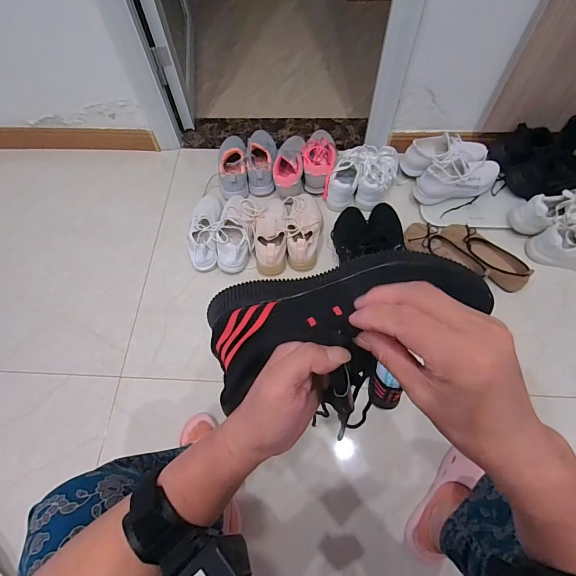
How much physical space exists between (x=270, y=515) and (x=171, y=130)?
1084 millimetres

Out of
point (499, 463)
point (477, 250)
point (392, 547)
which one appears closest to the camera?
point (499, 463)

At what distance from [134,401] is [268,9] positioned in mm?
1746

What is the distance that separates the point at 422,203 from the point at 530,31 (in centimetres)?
43.3

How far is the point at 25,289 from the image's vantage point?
3.290ft

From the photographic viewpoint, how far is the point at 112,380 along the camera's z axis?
0.848 meters

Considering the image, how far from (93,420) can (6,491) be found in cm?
20.6

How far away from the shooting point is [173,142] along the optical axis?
115.3 centimetres

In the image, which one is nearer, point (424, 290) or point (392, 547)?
point (424, 290)

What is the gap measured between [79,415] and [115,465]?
0.546m

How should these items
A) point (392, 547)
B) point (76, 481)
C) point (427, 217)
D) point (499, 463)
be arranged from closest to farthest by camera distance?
point (499, 463) → point (76, 481) → point (392, 547) → point (427, 217)

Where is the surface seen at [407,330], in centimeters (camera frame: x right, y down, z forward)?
(6.8, 2.4, 20.3)

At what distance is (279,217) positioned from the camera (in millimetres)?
985

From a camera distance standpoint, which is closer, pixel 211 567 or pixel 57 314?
pixel 211 567

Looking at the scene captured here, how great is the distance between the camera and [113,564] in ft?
0.780

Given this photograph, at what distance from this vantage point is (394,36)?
33.58 inches

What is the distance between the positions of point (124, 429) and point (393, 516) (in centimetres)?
60.2

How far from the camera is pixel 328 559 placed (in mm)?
683

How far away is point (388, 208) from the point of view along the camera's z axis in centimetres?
100.2

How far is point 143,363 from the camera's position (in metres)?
0.867

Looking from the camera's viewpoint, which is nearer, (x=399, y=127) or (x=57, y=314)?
(x=57, y=314)

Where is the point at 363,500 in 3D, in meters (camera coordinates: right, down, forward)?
(0.155, 0.433, 0.727)

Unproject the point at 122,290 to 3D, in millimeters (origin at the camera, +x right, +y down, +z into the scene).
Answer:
(-450, 8, 970)
